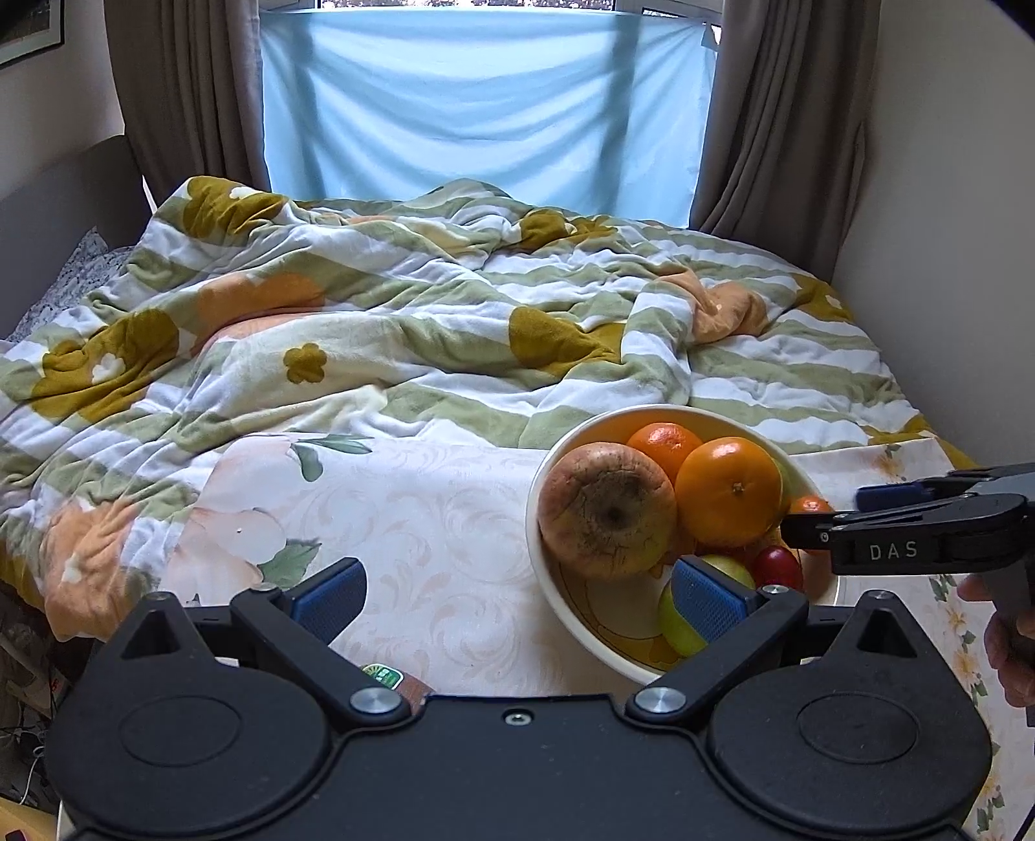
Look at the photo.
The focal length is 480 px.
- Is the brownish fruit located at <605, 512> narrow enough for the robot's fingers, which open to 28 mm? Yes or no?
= no
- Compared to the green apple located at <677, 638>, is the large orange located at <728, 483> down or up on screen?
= up
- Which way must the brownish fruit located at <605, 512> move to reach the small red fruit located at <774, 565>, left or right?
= right
